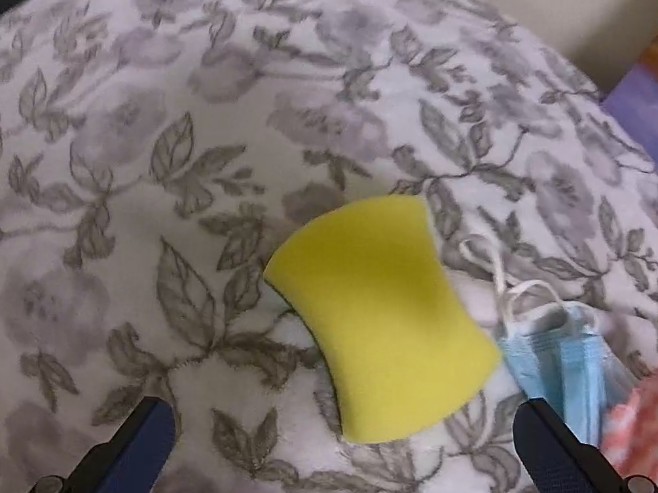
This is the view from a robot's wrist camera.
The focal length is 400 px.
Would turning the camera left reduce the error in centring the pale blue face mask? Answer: no
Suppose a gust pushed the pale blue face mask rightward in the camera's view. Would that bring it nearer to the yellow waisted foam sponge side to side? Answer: no
